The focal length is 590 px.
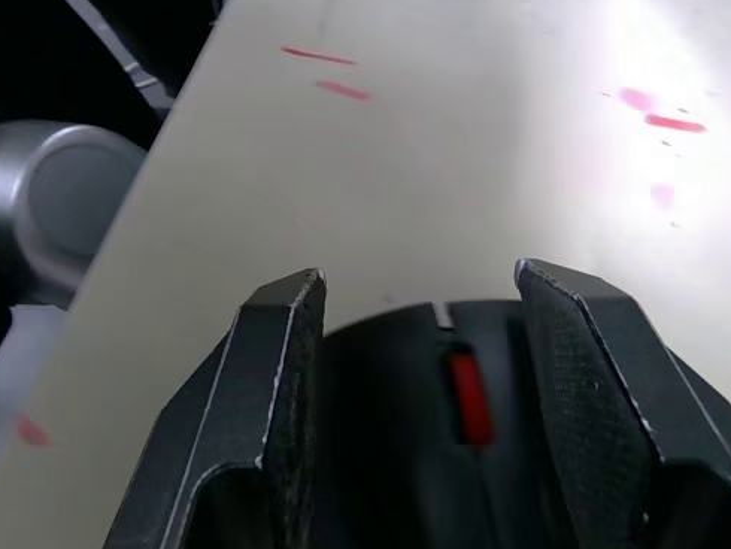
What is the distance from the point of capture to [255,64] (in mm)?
147

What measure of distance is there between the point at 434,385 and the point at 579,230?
4.9cm

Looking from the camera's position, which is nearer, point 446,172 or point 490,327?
point 490,327

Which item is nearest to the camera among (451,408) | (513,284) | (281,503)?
(281,503)

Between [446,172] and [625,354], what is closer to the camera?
[625,354]

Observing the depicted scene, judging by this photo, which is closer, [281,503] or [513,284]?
[281,503]

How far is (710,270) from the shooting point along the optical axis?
0.11 metres

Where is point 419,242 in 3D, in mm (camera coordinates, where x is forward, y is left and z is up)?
(121, -11, 7)

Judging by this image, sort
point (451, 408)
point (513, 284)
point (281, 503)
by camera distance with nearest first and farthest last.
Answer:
point (281, 503) < point (451, 408) < point (513, 284)

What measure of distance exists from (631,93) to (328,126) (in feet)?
0.23

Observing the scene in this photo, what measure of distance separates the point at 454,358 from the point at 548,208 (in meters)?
0.04

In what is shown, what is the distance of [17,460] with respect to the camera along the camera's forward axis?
0.11m

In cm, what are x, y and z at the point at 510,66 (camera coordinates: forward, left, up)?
(13.8, -3.5, 5.0)

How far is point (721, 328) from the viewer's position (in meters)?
0.11

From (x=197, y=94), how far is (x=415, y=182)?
6.3 cm

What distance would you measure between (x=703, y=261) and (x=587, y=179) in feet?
0.09

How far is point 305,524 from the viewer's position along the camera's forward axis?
7.1 cm

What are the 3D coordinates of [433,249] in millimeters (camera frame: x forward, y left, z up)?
(120, -14, 5)

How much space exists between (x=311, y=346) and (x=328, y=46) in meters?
0.09

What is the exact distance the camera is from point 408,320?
10.1cm

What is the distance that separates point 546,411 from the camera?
0.289 feet

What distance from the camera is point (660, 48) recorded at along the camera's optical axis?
0.451ft

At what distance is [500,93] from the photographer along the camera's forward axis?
0.14 metres
